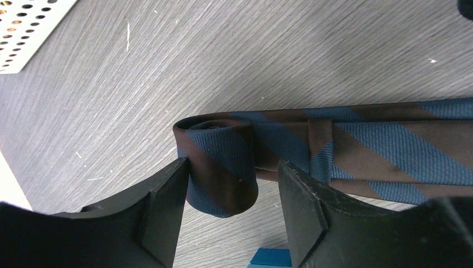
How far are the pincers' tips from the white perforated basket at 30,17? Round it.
Roughly 26 centimetres

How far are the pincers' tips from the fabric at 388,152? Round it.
Roughly 9 centimetres

